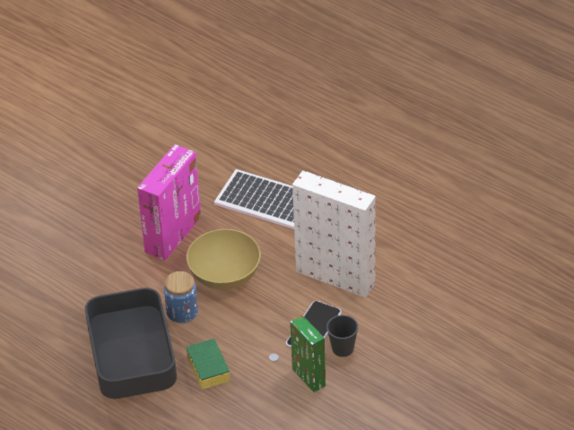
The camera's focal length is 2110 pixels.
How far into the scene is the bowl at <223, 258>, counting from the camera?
17.3 ft.
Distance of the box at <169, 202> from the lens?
17.0 ft.
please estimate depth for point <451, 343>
16.6 ft.
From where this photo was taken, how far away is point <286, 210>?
17.6 ft.
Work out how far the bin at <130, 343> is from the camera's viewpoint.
16.7 ft.
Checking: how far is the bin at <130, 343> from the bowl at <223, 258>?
1.1 ft.
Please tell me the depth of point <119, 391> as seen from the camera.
16.3 ft.
